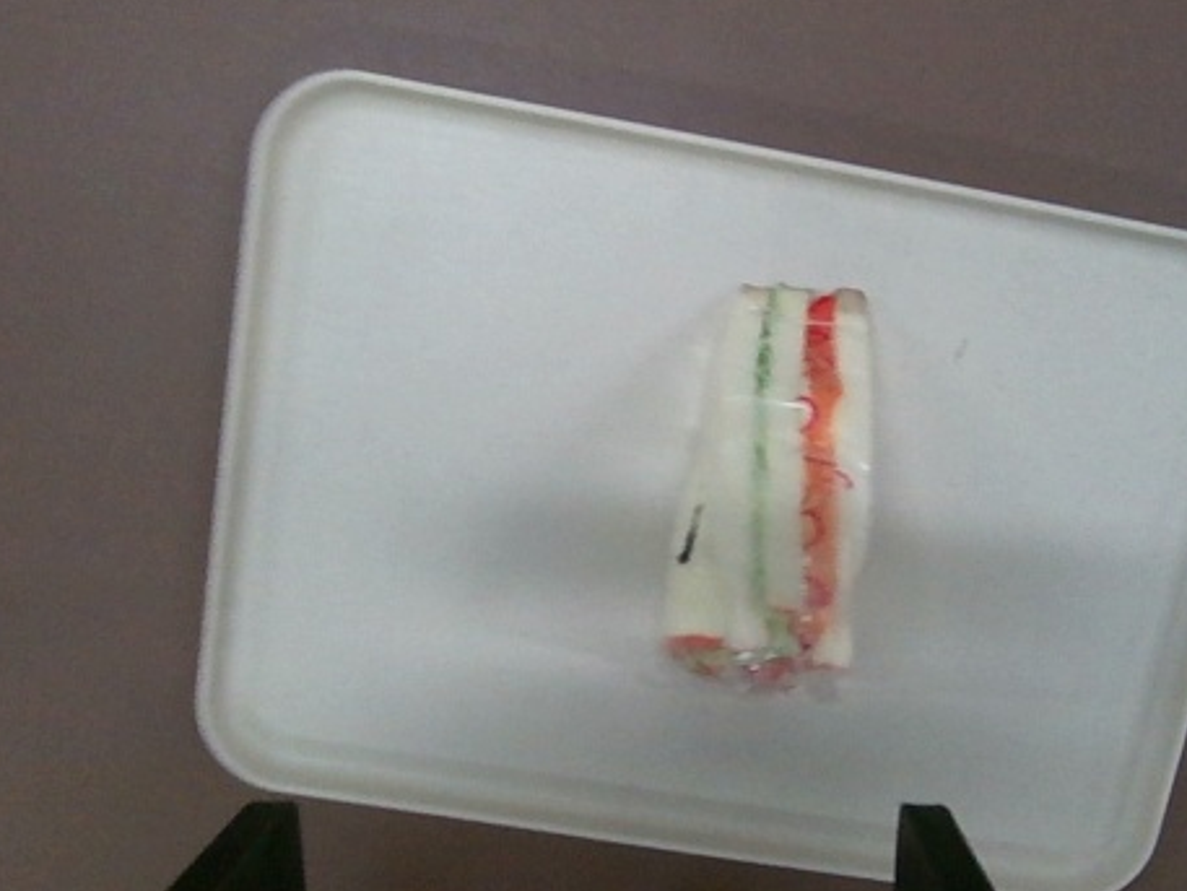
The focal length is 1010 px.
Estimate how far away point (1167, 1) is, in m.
0.35
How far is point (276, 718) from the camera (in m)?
0.39
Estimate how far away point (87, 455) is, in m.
0.37
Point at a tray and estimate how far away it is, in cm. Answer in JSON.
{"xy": [487, 284], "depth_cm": 36.2}
